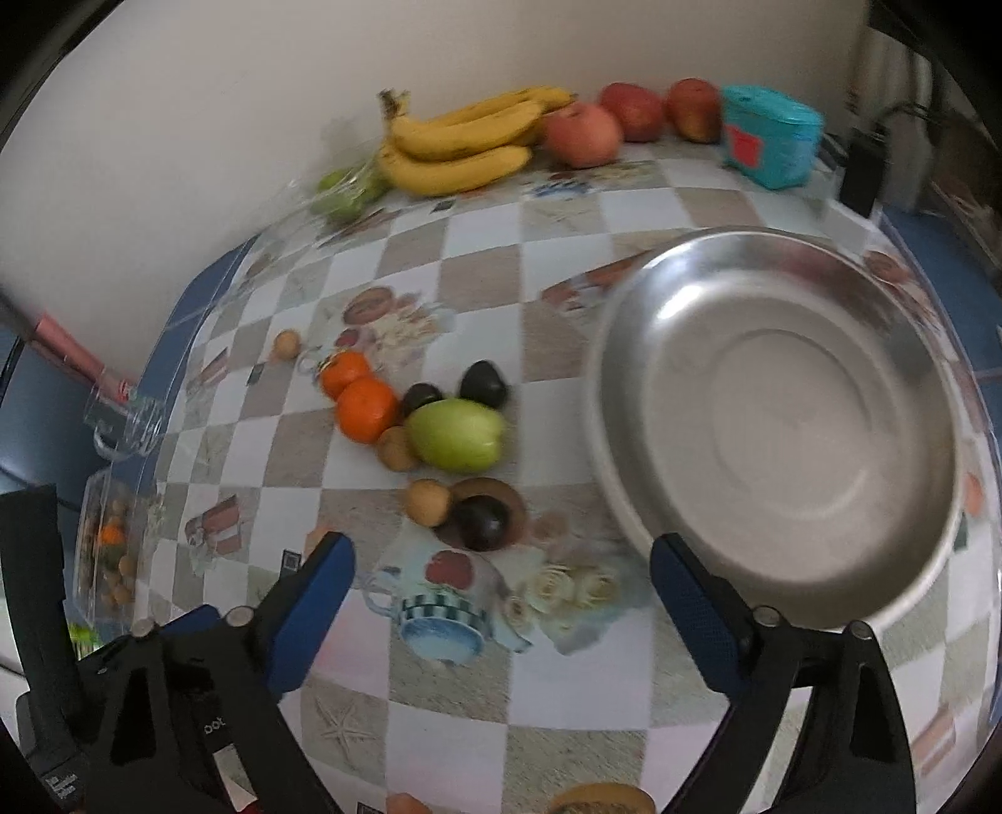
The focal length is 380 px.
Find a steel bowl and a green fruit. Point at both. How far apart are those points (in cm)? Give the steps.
Steel bowl: at (770, 411), depth ≈ 17.0 cm
Green fruit: at (454, 433), depth ≈ 18.3 cm
Gap in the image plane ≈ 16.9 cm
Depth gap = 18.3 - 17.0 = 1.3 cm
Distance = √(gap in the image plane² + depth gap²) = √(16.9² + 1.3²) = 16.9 cm
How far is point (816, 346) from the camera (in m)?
0.172
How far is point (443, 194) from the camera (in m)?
0.339
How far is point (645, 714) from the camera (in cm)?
13.1
